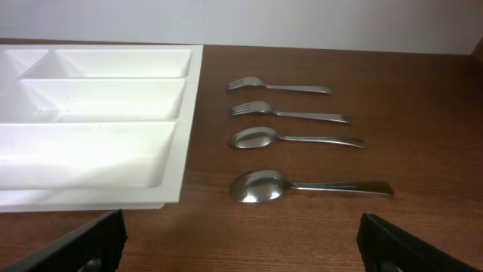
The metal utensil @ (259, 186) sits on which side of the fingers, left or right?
right

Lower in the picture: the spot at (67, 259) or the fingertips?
the spot at (67, 259)

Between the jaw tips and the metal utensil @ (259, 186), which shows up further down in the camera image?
the jaw tips

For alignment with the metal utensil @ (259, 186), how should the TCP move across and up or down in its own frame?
right by 2.1 cm / down by 9.5 cm

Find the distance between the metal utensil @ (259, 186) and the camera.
27.5 cm

